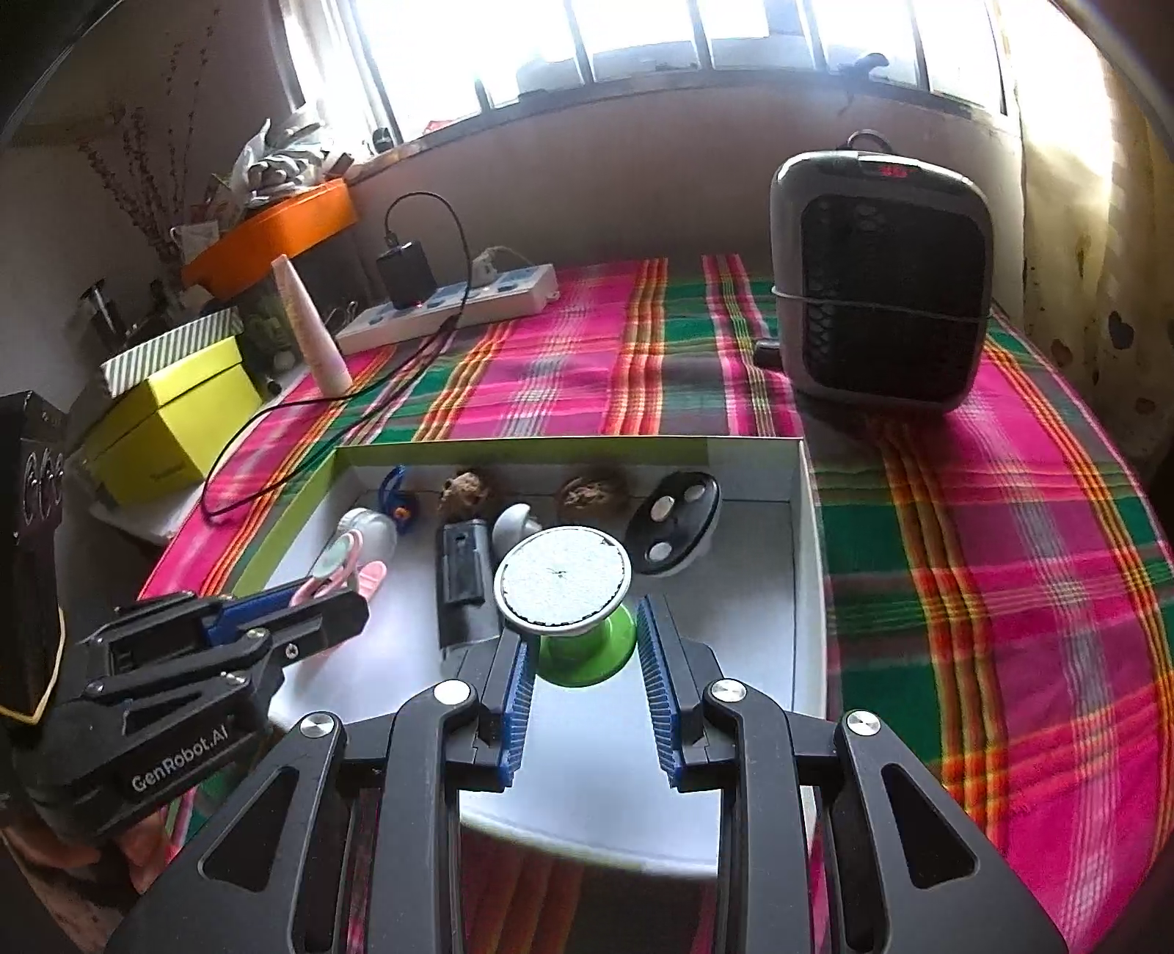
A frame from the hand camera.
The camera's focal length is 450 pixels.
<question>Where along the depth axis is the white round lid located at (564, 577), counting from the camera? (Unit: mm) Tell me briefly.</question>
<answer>107 mm or so.</answer>
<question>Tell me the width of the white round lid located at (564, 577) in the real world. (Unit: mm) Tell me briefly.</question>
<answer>Approximately 33 mm.</answer>
